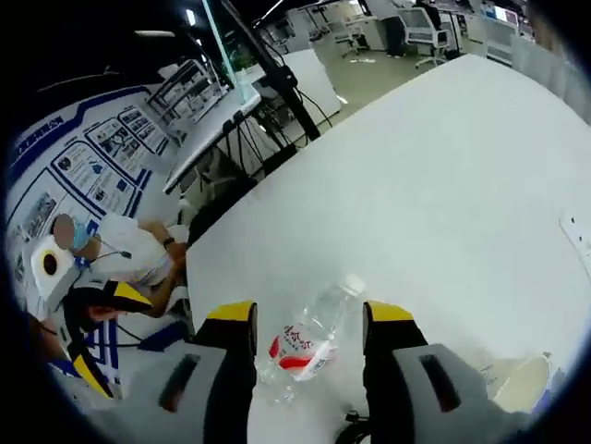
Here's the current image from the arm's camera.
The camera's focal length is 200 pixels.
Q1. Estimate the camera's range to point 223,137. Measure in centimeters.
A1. 30.1 cm

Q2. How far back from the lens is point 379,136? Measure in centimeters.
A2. 31.2 cm

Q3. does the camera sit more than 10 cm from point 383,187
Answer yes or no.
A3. Yes

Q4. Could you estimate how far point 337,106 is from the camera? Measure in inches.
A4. 70.0 in

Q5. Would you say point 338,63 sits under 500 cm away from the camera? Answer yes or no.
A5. Yes

